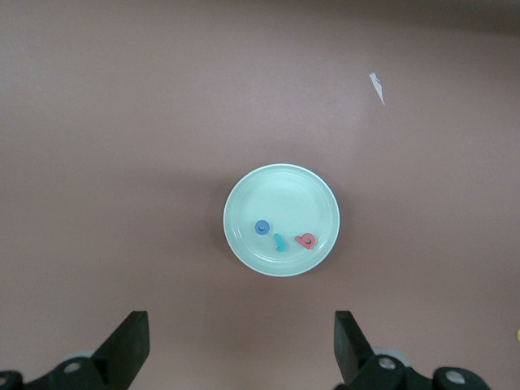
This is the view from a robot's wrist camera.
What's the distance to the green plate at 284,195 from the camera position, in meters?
0.548 m
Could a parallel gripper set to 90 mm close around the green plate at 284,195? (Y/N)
N
